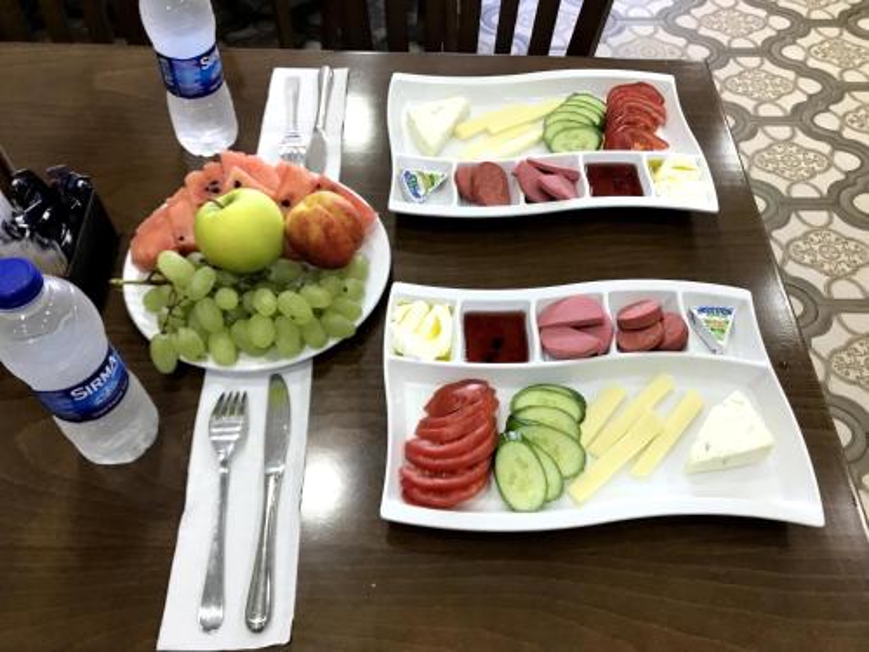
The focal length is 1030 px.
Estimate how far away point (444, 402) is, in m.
0.835
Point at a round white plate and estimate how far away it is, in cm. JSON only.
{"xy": [270, 359], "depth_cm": 85.5}
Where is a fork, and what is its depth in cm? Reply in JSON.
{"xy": [223, 449], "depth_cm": 80.8}
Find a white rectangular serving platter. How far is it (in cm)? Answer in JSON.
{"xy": [597, 374], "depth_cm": 87.1}
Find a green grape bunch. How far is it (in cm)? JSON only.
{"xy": [249, 308], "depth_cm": 84.9}
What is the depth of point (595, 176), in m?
1.007
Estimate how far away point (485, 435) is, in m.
0.808
